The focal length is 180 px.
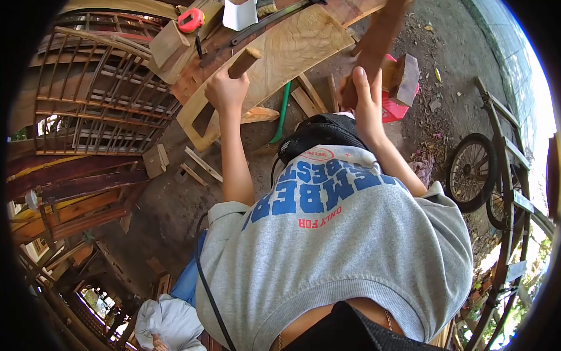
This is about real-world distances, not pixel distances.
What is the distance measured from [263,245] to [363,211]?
0.393 feet

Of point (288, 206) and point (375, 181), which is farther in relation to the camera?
point (288, 206)

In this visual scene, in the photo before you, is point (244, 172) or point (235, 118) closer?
point (235, 118)

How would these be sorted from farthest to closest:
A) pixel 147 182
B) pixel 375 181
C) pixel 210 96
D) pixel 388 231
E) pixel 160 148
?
pixel 147 182, pixel 160 148, pixel 210 96, pixel 375 181, pixel 388 231

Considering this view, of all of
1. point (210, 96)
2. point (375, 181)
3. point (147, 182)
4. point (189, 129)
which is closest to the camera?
point (375, 181)

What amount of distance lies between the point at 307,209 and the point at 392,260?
4.82 inches

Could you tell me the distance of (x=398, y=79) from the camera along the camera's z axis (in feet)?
1.929

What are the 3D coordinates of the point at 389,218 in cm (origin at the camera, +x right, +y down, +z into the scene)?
(11.5, 4.6, 16.4)

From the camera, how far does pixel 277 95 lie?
46.62 inches

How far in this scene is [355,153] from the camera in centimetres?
33.3

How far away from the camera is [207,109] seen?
1.163 ft

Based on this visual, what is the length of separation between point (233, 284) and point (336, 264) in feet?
0.392

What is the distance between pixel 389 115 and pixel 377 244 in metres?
0.840

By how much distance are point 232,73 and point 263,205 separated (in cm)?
23.7

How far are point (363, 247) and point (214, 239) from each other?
0.686ft

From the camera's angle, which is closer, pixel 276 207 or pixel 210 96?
pixel 276 207

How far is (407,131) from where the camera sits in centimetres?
114.1

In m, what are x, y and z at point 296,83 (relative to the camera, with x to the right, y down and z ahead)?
(0.108, -0.632, 1.131)

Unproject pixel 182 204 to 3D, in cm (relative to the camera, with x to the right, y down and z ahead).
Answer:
(-101.1, 28.9, 165.6)

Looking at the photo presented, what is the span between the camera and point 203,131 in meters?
0.398

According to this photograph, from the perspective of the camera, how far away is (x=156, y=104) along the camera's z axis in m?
1.059

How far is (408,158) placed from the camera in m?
1.191

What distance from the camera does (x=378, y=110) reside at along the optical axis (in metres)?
0.225
